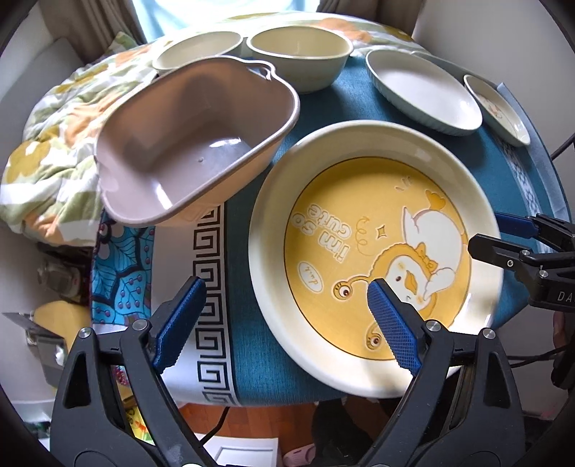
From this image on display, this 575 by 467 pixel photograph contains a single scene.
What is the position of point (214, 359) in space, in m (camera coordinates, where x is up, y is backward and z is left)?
(-0.091, -0.119, 0.048)

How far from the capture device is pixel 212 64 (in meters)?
0.16

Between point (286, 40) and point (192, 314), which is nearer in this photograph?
point (192, 314)

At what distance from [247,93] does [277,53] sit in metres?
0.10

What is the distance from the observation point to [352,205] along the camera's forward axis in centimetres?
15.9

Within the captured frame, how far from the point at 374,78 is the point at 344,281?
214 millimetres

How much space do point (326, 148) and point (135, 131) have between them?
0.17 meters

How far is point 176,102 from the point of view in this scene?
0.546 feet

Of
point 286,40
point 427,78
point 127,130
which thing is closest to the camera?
point 127,130

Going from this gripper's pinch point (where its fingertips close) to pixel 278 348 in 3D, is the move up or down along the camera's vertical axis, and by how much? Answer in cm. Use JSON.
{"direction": "down", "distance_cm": 4.6}

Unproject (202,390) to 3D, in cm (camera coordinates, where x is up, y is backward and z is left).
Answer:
(-11.6, -11.0, 5.8)

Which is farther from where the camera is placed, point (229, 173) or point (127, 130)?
point (127, 130)

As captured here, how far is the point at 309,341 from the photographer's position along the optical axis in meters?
0.12

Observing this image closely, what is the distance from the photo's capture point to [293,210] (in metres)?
0.15

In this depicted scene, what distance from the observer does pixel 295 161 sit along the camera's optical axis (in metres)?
0.14

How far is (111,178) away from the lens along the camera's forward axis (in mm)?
120

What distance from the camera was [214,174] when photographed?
0.17 meters

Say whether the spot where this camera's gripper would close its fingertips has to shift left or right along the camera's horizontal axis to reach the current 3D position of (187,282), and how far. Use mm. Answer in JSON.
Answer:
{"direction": "left", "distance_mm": 48}

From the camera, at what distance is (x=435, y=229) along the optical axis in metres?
0.15

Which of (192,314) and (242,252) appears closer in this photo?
(192,314)

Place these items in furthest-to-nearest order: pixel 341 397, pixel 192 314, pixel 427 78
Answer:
pixel 427 78 > pixel 341 397 > pixel 192 314

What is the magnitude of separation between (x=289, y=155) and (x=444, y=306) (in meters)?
0.16

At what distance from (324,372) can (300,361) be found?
1.4cm

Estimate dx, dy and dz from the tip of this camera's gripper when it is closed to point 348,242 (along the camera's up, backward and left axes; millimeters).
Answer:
(20, -18, -42)

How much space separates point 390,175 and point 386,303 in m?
0.12

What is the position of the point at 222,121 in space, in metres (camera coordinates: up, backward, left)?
(0.095, -0.191, 0.062)

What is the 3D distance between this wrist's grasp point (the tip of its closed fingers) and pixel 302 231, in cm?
3.5
